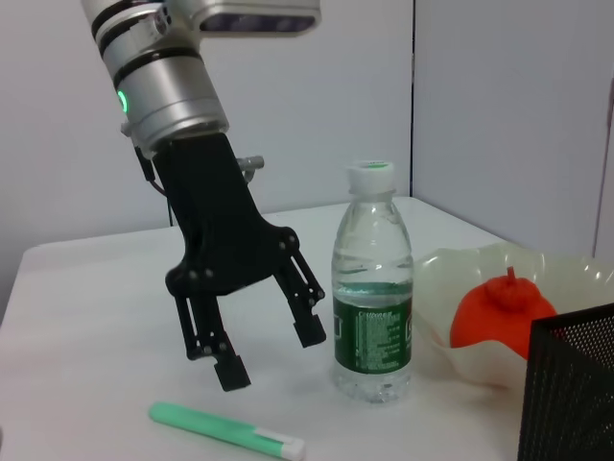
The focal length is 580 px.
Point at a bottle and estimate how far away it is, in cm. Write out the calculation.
Pixel: (373, 289)
Endpoints: (372, 161), (372, 401)
Size in the image = 401 − 161 = 240 px
Real size ≈ 17.7 cm
Depth = focal length × real size / size in the image = 580 × 17.7 / 240 = 42.8 cm
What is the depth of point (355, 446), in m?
0.39
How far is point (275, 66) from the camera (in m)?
0.85
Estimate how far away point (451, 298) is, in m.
0.56
